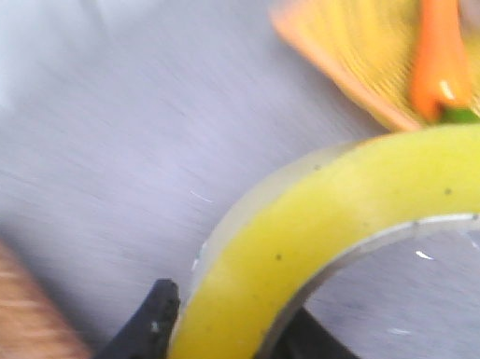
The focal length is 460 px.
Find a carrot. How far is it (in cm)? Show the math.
Location: (440, 86)
Opposite edges: (415, 60), (466, 60)
Size in pixels = 466 − 415 = 51 px
Physical size ≈ 3.8 cm
Depth = focal length × physical size ÷ size in pixels = 460 × 3.8 ÷ 51 = 34.3 cm
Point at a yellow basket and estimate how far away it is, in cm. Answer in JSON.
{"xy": [360, 41], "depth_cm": 38.3}
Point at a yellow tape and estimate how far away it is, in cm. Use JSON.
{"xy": [448, 170], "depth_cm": 7.7}
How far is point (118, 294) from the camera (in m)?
0.34
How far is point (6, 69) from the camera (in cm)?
39.8
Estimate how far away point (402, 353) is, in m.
0.31
